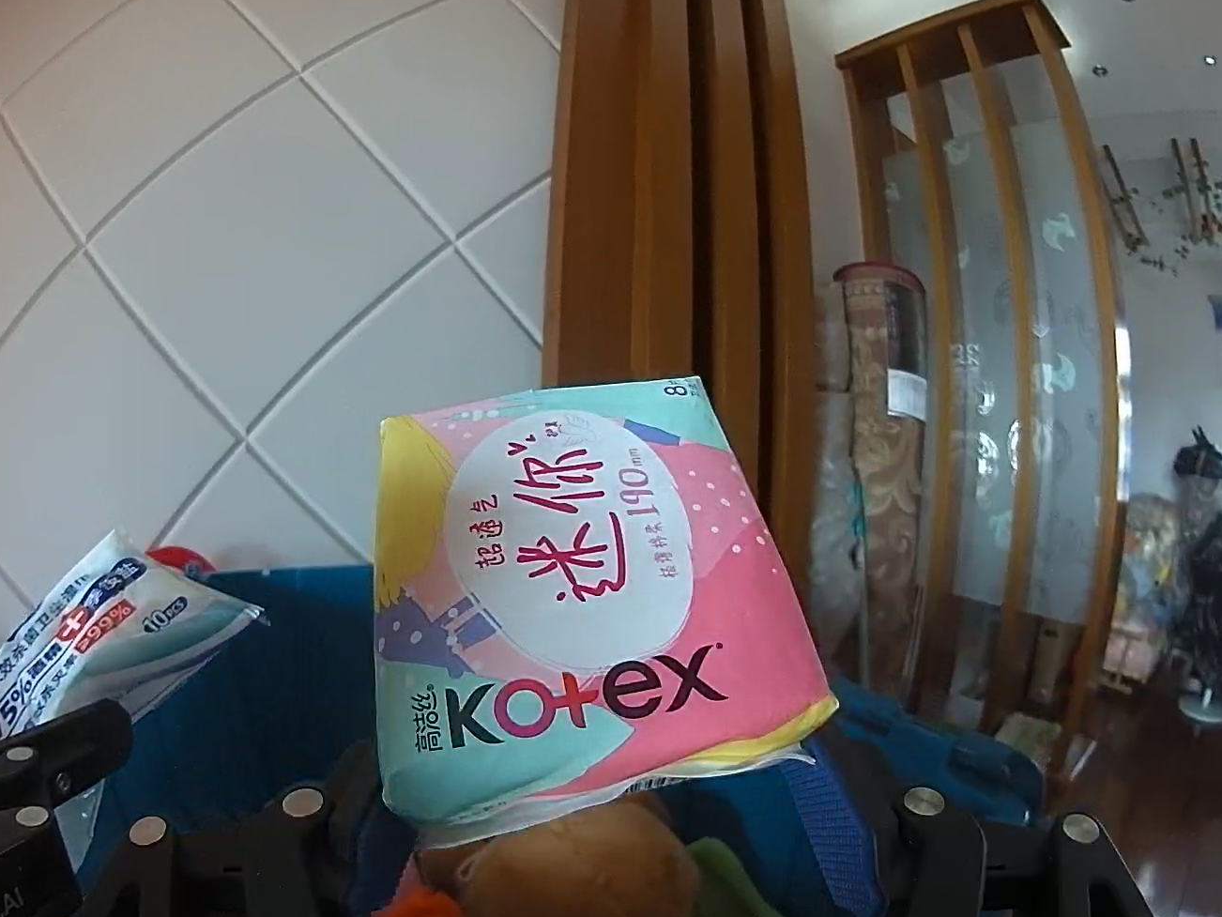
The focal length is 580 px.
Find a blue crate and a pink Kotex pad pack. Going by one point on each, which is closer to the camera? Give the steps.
Blue crate: at (267, 718), depth ≈ 51.4 cm
Pink Kotex pad pack: at (590, 625), depth ≈ 8.5 cm
Comparison: 8.5 < 51.4
Closer to the camera: pink Kotex pad pack
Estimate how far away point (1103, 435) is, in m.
0.849
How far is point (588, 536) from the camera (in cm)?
9.4
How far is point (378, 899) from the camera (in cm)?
6.6
